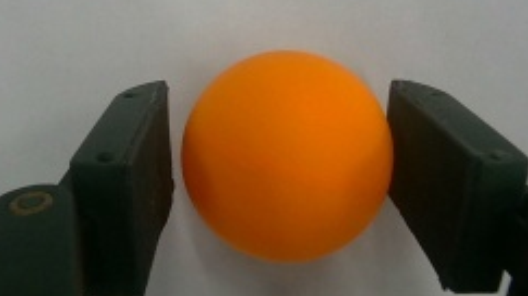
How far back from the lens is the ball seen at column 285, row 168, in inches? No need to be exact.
3 in.
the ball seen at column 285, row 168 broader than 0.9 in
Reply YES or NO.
YES.
